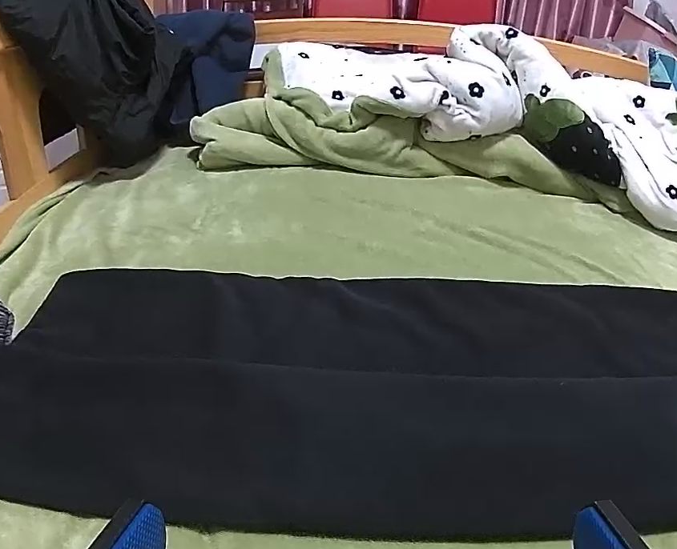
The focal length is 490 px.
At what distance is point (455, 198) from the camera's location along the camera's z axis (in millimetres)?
742

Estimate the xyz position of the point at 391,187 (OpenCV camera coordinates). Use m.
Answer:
(0.082, -0.139, 0.776)

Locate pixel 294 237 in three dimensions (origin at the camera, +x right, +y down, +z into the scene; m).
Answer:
(-0.056, -0.048, 0.625)

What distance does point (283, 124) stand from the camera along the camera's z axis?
0.842 metres

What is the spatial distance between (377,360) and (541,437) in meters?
0.159

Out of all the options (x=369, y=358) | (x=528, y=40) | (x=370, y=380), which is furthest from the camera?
(x=528, y=40)

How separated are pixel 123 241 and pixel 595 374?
1.949 ft

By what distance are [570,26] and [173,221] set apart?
236.4cm

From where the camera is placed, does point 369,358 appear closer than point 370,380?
No

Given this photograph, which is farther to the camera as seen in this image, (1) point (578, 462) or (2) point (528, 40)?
(2) point (528, 40)

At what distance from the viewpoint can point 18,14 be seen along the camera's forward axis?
55.8cm

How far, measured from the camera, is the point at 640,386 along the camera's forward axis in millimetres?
349

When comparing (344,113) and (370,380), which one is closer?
(370,380)

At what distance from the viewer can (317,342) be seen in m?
0.444

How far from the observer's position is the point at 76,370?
1.199 feet

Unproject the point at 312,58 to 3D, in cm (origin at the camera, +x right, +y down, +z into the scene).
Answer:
(-6.0, -46.0, 97.2)

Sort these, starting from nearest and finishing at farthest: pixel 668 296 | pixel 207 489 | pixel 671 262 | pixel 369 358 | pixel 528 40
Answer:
pixel 207 489
pixel 369 358
pixel 668 296
pixel 671 262
pixel 528 40

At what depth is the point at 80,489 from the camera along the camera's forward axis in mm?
289

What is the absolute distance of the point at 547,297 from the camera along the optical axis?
1.639 feet

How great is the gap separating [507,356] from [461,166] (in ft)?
1.567

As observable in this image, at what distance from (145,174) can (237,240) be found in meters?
0.365

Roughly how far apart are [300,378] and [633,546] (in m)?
0.302

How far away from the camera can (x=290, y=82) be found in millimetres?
914
